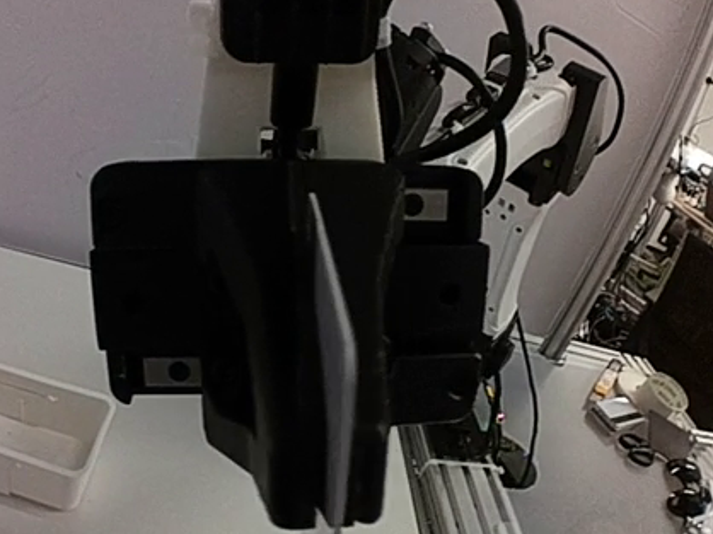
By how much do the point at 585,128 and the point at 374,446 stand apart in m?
0.39

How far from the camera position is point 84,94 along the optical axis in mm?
654

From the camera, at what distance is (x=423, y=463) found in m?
0.62

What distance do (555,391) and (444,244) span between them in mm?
765

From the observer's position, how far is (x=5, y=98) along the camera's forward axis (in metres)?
0.64

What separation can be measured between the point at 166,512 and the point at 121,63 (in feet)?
1.69

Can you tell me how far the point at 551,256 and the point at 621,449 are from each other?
30.7cm

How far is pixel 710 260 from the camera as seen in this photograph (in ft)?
5.72

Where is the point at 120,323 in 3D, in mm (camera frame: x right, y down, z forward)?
(-58, 14, 135)

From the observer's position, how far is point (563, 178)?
428 mm

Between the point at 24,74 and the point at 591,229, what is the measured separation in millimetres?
827

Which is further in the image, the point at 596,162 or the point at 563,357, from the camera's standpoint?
the point at 563,357

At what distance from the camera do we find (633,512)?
640 millimetres

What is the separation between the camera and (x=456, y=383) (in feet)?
0.49

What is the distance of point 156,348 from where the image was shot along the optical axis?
0.450 ft

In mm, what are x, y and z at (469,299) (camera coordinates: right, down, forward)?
(31, 9, 156)

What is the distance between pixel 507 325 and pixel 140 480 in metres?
0.40

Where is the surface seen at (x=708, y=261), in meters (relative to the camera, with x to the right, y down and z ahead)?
(1.206, -0.029, 1.749)

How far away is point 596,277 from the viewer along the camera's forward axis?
86.2 cm

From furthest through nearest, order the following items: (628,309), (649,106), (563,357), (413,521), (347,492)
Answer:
(628,309), (563,357), (649,106), (413,521), (347,492)

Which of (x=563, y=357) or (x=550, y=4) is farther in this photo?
(x=563, y=357)

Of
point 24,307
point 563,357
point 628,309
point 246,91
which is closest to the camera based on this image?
point 246,91
